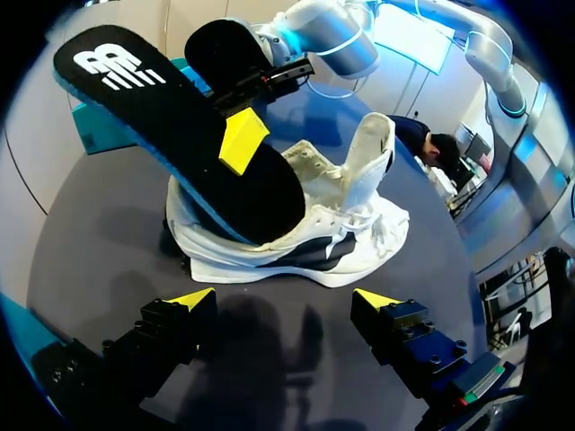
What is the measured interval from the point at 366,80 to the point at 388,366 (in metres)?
2.34

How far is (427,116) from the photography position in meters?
1.64

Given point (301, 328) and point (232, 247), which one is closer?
point (232, 247)

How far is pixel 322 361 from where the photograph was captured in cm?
16.0

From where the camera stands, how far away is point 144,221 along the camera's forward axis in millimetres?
212

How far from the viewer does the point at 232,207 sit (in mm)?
114

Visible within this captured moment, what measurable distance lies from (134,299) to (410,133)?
3.825 ft

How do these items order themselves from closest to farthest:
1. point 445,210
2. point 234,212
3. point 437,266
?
1. point 234,212
2. point 437,266
3. point 445,210

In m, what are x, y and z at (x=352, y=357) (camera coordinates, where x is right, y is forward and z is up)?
(0.076, 0.165, -0.156)

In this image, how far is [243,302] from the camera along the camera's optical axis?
186 millimetres

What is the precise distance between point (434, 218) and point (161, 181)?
543 millimetres

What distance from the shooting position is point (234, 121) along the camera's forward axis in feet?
0.35

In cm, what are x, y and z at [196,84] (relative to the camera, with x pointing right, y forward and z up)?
(-21.5, 33.4, 32.7)

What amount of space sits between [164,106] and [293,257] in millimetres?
146

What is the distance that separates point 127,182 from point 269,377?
356 millimetres

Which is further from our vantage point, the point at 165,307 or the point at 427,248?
the point at 427,248

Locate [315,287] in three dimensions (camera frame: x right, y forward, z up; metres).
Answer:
(0.035, 0.209, -0.078)

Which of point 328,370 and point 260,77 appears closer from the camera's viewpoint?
point 260,77

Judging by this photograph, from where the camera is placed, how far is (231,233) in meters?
0.13

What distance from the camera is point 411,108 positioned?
1.64 meters

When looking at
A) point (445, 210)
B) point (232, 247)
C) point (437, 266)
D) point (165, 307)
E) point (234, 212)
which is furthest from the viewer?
point (445, 210)

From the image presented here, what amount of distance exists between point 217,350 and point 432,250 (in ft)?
1.23

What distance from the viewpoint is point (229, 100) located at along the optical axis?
0.465 feet
